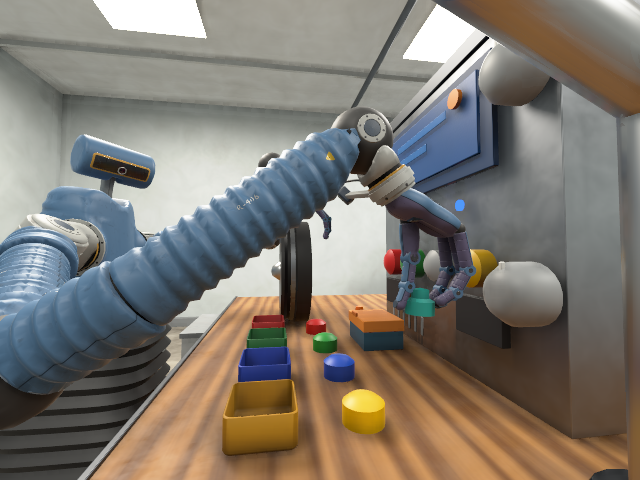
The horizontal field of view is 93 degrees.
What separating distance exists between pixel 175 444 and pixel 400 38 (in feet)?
12.888

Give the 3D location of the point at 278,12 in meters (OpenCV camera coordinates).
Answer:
(-0.401, -2.196, 2.920)

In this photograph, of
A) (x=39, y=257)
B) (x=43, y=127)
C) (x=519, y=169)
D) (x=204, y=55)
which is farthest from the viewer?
(x=43, y=127)

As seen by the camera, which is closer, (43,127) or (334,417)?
(334,417)

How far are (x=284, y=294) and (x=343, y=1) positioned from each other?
3029mm

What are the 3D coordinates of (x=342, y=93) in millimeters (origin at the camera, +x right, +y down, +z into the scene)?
(328, -2136, 4409)

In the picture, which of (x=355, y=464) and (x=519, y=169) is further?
(x=519, y=169)

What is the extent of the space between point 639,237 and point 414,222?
0.832ft

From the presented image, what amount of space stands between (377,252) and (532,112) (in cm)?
467.5

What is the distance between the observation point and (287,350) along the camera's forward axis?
23.57 inches

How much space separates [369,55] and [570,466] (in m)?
4.040

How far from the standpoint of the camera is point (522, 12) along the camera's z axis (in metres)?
0.154

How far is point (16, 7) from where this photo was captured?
2.864 metres

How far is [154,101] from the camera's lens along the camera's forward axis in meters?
4.620

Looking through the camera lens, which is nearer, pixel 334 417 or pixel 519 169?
pixel 334 417

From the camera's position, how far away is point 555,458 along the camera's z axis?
350 mm

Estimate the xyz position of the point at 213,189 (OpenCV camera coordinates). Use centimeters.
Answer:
(-165.5, -78.5, 470.0)

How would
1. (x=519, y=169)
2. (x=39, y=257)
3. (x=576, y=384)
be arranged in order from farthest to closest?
(x=39, y=257) > (x=519, y=169) > (x=576, y=384)

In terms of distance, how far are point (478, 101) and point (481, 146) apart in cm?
8.1

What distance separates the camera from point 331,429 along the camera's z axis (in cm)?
40.7

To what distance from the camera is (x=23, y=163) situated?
3.748 m

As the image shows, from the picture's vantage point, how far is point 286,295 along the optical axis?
94.2cm

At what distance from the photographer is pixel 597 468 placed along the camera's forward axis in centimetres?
33.4
